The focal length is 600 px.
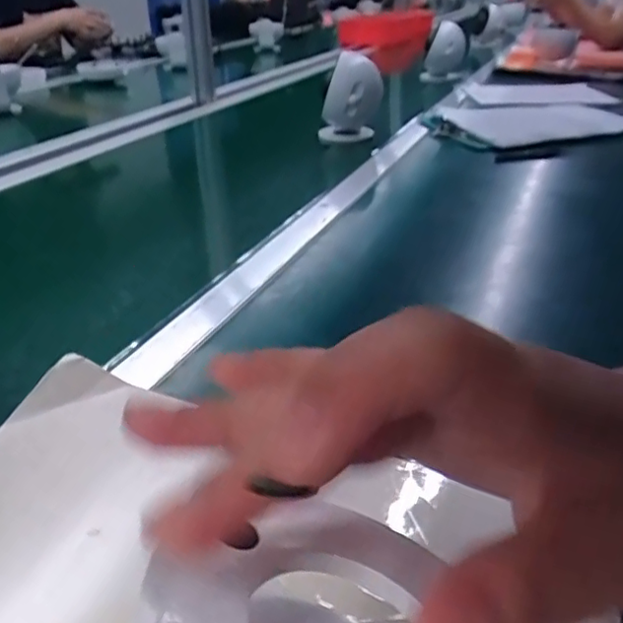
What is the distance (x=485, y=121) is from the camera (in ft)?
4.240

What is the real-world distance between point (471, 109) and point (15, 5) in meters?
1.195

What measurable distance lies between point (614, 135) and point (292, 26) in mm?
1407

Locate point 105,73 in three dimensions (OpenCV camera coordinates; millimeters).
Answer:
(-487, -565, 1432)

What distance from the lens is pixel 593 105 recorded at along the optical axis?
47.92 inches

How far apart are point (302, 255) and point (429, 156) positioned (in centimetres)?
52.2

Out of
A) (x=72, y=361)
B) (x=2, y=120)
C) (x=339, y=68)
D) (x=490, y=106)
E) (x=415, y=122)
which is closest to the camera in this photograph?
(x=72, y=361)

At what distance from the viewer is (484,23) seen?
6.272 ft

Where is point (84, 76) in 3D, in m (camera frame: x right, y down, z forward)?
(-0.540, -0.559, 1.436)

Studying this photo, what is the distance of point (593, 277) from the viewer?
60.5 cm

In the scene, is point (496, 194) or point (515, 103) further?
point (515, 103)

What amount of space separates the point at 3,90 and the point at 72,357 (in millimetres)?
920

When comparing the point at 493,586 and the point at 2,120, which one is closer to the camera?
the point at 493,586

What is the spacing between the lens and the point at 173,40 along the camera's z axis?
1.443 meters

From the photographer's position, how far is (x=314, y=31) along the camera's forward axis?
7.018 feet

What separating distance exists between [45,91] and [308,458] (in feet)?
5.121

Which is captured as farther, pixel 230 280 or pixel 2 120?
pixel 2 120

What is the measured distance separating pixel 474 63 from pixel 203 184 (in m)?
0.920

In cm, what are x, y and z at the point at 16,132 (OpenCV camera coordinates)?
(-56.6, -34.3, 115.6)

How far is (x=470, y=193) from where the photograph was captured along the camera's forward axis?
779 millimetres

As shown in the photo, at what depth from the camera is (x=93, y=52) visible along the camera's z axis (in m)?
1.780

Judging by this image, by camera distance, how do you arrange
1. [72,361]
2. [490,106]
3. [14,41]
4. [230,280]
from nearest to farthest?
[72,361] < [230,280] < [490,106] < [14,41]

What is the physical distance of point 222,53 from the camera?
6.185ft
